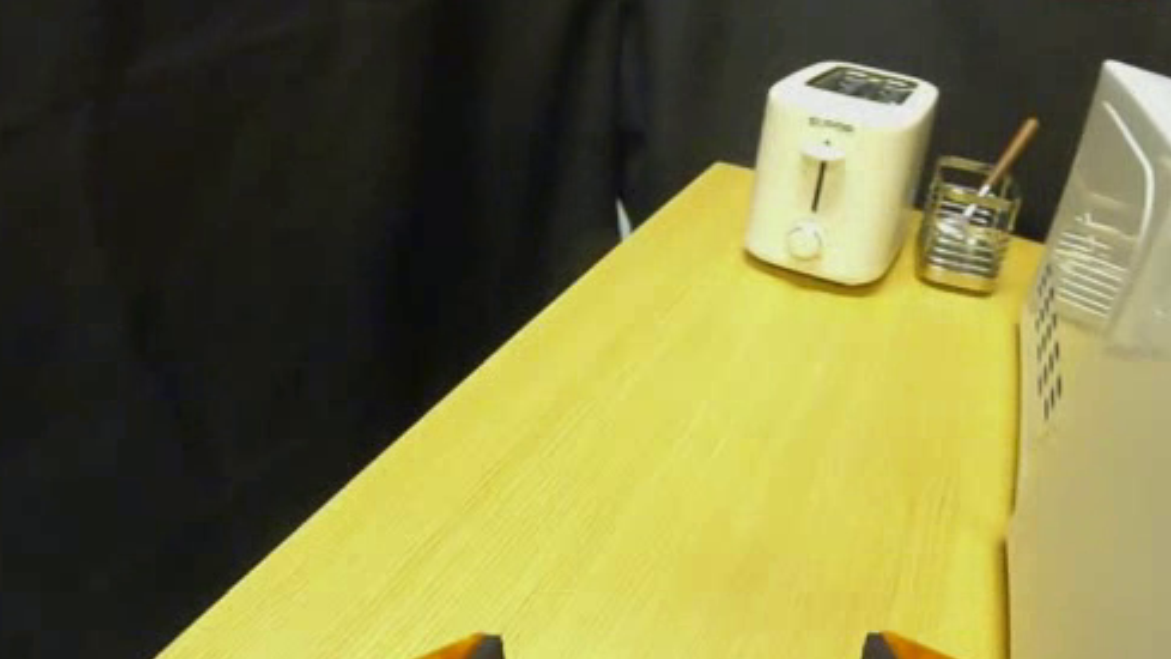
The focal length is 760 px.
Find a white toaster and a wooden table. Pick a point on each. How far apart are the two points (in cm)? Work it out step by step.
White toaster: pixel (839, 171), depth ≈ 56.7 cm
Wooden table: pixel (717, 521), depth ≈ 38.5 cm
Gap across the image ≈ 26.7 cm
Depth gap = 56.7 − 38.5 = 18.2 cm
Total distance = √(gap across the image² + depth gap²) = √(26.7² + 18.2²) = 32.3 cm
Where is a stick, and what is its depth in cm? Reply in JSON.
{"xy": [1009, 156], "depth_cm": 68.9}
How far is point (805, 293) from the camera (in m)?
0.612
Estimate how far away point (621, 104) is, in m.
0.861
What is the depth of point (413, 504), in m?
0.362
